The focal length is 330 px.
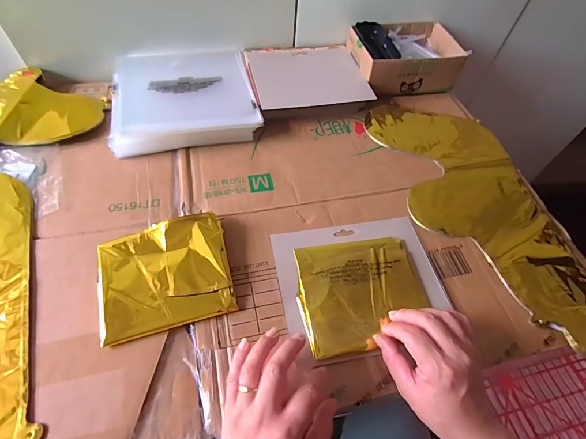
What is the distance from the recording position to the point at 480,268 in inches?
17.11

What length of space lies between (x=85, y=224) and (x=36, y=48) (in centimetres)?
37.1

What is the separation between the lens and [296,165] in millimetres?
512

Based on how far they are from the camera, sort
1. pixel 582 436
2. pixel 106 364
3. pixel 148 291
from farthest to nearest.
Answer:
1. pixel 582 436
2. pixel 148 291
3. pixel 106 364

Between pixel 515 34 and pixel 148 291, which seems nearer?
pixel 148 291

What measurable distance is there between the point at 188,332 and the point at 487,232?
0.410m

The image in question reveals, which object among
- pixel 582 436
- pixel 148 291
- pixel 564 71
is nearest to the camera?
pixel 148 291

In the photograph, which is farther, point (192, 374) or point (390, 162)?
point (390, 162)

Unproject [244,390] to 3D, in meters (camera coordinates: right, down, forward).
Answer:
(-0.042, 0.150, 0.292)

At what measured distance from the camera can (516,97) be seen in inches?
43.90

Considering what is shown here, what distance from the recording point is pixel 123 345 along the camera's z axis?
34.9 cm

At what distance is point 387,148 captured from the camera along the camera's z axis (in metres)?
0.543

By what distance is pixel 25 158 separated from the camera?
490 millimetres

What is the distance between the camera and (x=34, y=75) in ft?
1.856

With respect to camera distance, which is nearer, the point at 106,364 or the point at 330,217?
the point at 106,364

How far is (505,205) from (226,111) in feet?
1.462

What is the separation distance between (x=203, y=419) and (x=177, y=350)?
72 millimetres

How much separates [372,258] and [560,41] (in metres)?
1.057

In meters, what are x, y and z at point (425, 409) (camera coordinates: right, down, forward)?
(0.121, 0.174, 0.303)

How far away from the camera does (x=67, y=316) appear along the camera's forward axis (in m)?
0.361

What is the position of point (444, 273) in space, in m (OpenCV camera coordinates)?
(0.194, 0.070, 0.425)

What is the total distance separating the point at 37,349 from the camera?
1.130 ft

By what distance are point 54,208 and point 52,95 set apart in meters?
0.237
